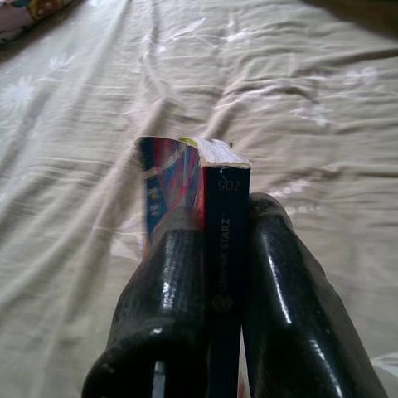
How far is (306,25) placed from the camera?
523 mm

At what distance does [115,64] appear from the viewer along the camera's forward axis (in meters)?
0.566

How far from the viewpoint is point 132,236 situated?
1.192 ft

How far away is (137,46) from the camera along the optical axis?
0.585 m

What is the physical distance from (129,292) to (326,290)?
3.8 centimetres

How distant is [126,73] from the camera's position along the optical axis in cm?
54.7

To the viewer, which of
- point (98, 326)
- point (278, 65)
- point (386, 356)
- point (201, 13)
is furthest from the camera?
point (201, 13)

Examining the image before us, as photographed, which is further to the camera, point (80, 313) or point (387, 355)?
point (80, 313)

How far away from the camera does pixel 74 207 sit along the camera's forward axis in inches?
15.84

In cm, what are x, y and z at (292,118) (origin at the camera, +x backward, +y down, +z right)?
(-42.6, -10.5, 12.1)

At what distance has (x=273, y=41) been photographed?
0.520 metres

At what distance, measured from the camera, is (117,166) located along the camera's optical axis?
0.429 meters

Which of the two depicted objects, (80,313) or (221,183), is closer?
(221,183)

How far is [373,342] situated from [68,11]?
818mm

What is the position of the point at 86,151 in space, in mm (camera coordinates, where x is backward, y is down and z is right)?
(-457, -66, -157)

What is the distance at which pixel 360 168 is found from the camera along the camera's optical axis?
363 millimetres

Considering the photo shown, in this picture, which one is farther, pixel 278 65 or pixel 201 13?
pixel 201 13

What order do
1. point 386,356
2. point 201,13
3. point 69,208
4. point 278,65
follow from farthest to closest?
point 201,13
point 278,65
point 69,208
point 386,356

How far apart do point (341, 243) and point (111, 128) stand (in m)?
0.342

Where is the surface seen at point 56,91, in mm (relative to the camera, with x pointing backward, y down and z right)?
(-555, -182, -243)

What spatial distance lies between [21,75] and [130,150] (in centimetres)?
33.7

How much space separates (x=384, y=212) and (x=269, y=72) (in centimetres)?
26.8

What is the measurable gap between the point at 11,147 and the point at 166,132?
9.51 inches
